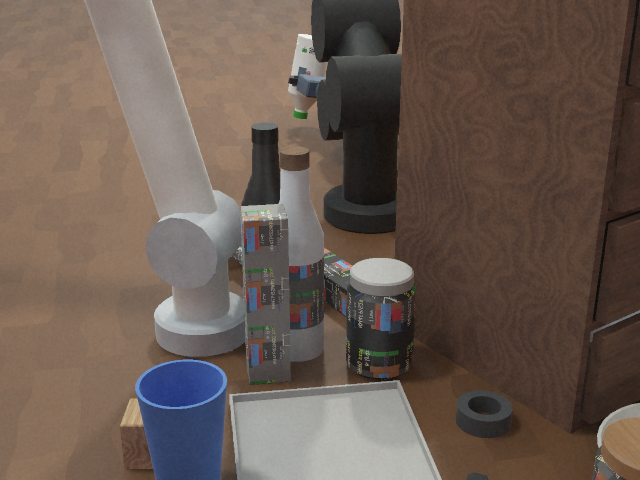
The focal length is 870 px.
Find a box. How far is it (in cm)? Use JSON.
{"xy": [266, 292], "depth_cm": 86.8}
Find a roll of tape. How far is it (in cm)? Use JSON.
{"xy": [480, 421], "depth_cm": 81.7}
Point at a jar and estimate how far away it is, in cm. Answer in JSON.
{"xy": [380, 318], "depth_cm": 88.1}
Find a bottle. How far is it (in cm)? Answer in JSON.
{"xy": [303, 256], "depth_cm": 90.2}
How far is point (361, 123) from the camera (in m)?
1.24
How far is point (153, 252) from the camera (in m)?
0.93
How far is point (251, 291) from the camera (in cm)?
86.5
